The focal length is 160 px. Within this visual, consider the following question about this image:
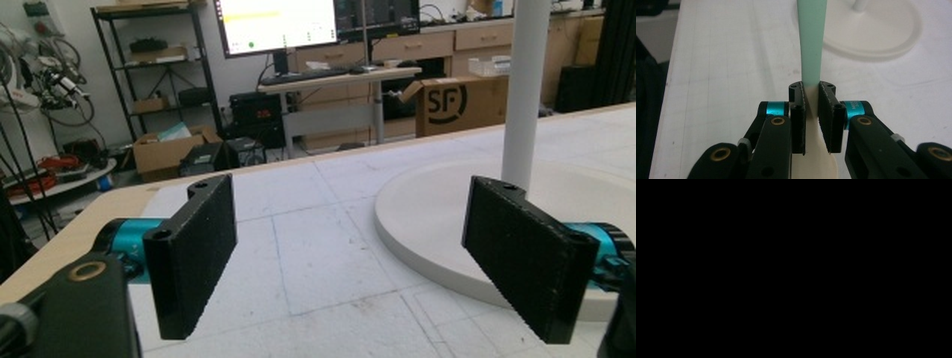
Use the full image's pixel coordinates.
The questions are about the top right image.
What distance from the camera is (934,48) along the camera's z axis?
0.254 m

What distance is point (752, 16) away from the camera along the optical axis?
0.883 ft

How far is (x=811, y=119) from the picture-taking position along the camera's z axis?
0.100 metres

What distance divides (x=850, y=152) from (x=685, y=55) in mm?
243

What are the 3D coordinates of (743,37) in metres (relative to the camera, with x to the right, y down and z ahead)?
(-0.076, -0.079, 0.245)

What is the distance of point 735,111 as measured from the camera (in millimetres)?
186

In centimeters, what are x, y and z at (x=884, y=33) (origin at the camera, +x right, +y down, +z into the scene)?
(14.1, -8.8, 25.0)

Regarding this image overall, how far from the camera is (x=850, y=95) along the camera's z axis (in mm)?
204

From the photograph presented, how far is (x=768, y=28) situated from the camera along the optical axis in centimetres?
25.7

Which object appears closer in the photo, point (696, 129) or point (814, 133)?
point (814, 133)

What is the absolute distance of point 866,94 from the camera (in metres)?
0.206

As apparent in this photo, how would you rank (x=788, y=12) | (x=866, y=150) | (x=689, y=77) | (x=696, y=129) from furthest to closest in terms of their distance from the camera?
(x=788, y=12), (x=689, y=77), (x=696, y=129), (x=866, y=150)

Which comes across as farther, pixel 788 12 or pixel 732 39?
pixel 788 12

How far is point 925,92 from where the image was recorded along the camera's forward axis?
213mm

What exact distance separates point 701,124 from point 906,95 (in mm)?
251

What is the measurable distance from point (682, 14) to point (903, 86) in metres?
0.354

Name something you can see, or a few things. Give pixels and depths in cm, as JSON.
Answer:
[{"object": "stand", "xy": [875, 33], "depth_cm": 24.9}, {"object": "spoon", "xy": [811, 45], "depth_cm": 8.7}]

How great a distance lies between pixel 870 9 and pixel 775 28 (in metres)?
0.170
